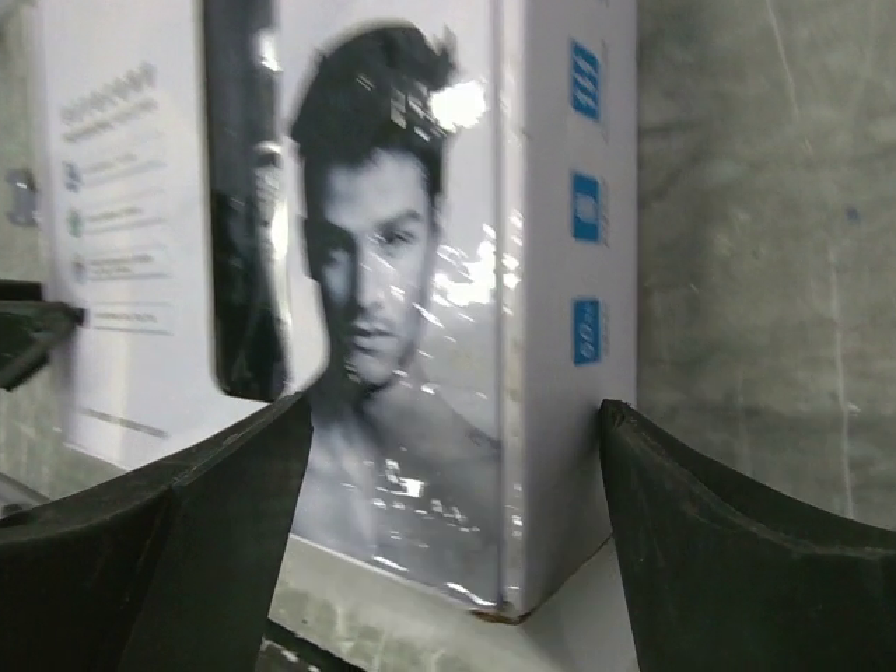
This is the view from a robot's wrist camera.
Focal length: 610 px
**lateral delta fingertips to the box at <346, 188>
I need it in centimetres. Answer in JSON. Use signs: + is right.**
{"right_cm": -2.7}

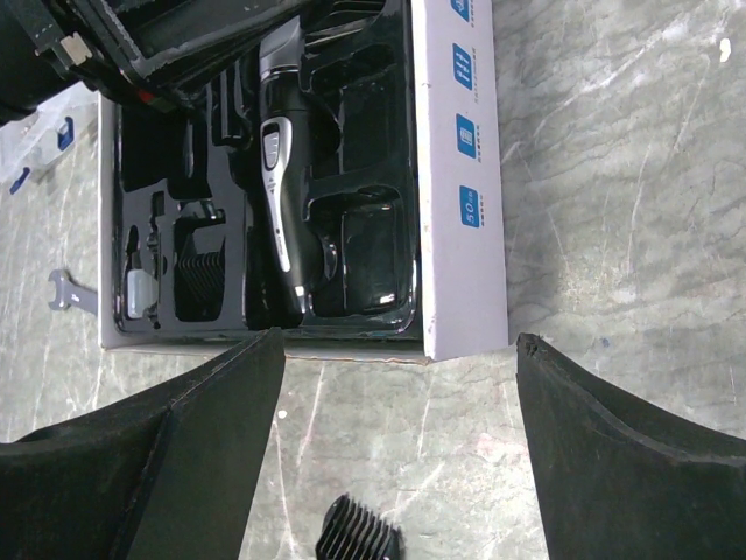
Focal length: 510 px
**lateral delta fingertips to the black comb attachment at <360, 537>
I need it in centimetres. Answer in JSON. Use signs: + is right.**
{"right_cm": -2.4}

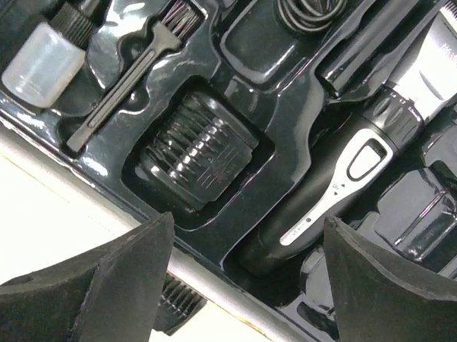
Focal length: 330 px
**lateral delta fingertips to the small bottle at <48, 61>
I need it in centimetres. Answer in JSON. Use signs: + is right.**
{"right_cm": -8.2}

